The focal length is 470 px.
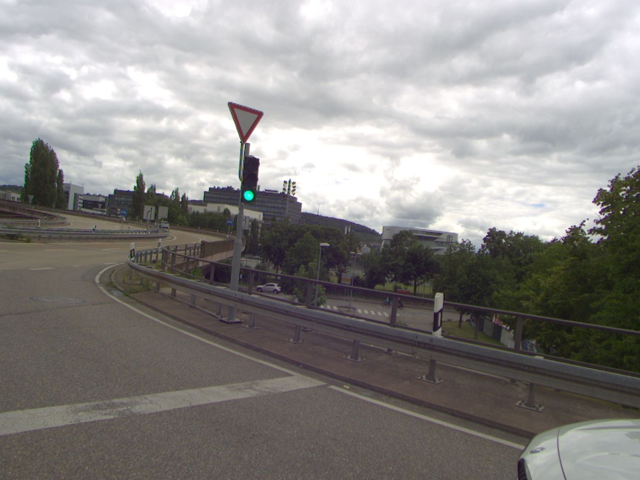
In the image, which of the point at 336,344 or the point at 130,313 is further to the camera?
the point at 130,313

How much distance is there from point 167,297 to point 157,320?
10.8 feet

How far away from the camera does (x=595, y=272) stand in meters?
21.1

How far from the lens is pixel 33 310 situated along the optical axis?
343 inches

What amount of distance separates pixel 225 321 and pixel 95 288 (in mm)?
6137

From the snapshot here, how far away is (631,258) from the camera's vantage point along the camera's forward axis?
15.4m

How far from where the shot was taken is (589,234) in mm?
23524

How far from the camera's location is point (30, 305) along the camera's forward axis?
364 inches

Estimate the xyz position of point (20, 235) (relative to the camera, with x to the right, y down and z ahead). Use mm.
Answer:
(-19556, -267, 30779)

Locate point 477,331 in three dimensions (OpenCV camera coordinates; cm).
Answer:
(1804, 1011, 5332)

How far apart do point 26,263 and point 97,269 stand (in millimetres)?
2574

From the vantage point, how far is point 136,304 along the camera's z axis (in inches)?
440

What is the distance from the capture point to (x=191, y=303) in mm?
11686

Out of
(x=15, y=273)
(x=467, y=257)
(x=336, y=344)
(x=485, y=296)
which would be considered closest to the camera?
(x=336, y=344)

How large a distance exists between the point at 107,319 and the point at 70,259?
16026 millimetres

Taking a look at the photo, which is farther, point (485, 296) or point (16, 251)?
point (485, 296)

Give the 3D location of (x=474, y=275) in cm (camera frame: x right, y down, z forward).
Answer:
(1732, 383, 5233)

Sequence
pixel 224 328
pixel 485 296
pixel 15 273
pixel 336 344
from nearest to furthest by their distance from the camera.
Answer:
pixel 336 344, pixel 224 328, pixel 15 273, pixel 485 296

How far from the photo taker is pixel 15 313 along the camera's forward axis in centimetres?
824

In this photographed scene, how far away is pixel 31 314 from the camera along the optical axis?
8.30 meters

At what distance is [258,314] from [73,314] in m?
3.50

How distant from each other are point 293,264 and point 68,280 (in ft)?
121

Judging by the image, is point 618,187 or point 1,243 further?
point 1,243
